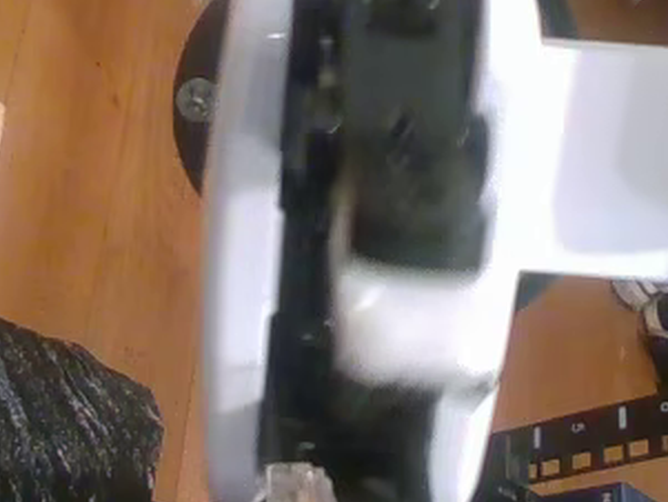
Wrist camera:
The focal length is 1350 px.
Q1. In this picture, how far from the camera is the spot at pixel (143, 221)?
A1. Roughly 2098 millimeters.

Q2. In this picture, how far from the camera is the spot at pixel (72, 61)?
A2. Roughly 2076 millimeters.

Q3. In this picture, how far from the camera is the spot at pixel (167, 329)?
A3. Roughly 2079 millimeters.

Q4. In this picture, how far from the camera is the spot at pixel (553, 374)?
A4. Roughly 2922 millimeters.

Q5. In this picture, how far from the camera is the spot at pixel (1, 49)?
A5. Roughly 1970 millimeters.

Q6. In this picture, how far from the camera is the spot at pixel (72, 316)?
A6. Roughly 1937 millimeters.

